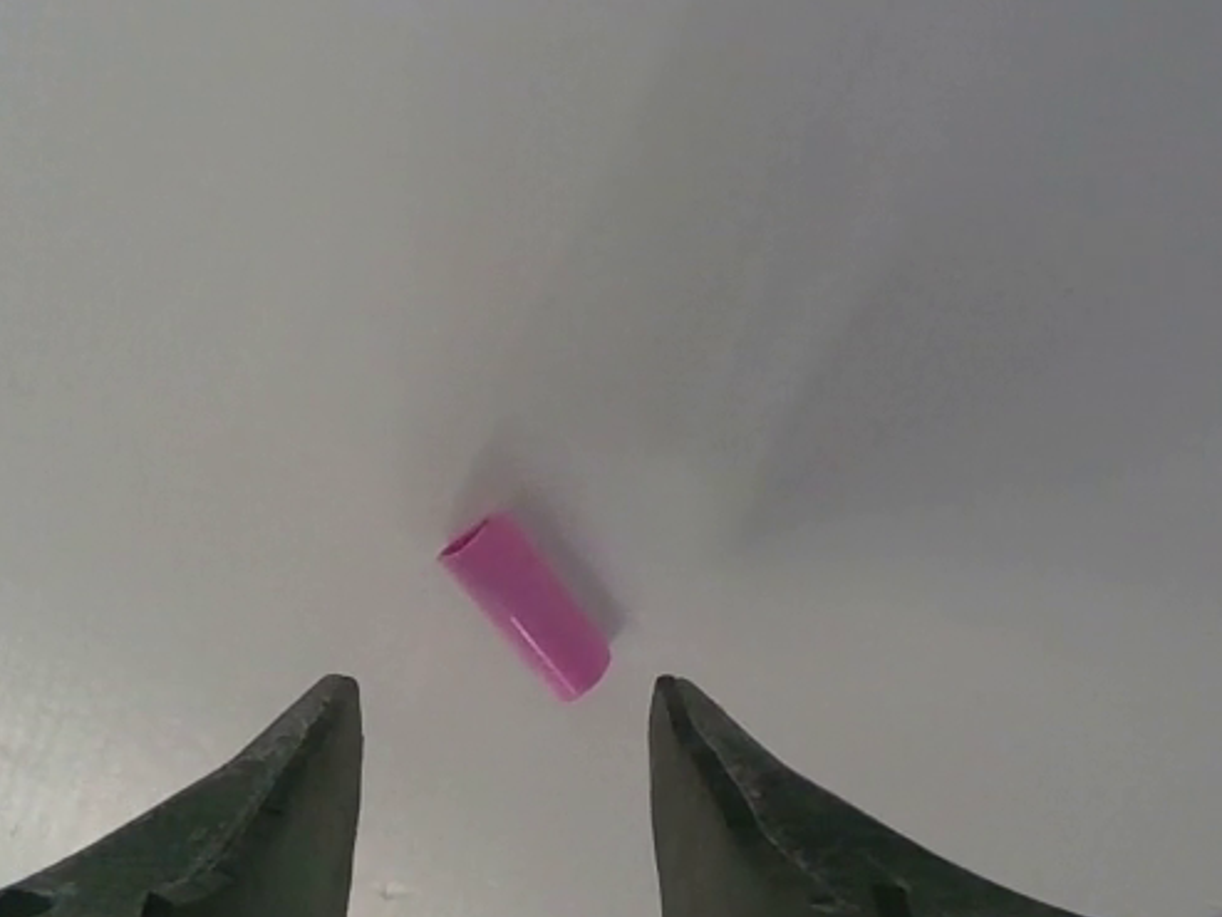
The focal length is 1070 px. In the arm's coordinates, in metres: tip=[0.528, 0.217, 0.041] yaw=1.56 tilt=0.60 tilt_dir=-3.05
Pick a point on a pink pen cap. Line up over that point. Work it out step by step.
Pink pen cap: at (504, 573)
Going straight down, the gripper lands at: (515, 639)
Gap right in the image: about -0.002 m
Gap up in the image: about 0.010 m
Image right, in the arm's axes = (cos(yaw), sin(yaw)) = (cos(1.56), sin(1.56)) = (0.011, 1.000)
Image up, in the arm's axes = (-sin(yaw), cos(yaw)) = (-1.000, 0.011)
Move = gap right * image right + gap up * image up = -0.002 * (0.011, 1.000) + 0.010 * (-1.000, 0.011) = (-0.010, -0.002) m
Goal = tip + move = (0.528, 0.217) + (-0.010, -0.002) = (0.518, 0.215) m
Distance to move = sqrt((-0.010)^2 + (-0.002)^2) = 0.010 m
Lined up to begin with (within 0.02 m)? 0.010 < 0.02, so yes
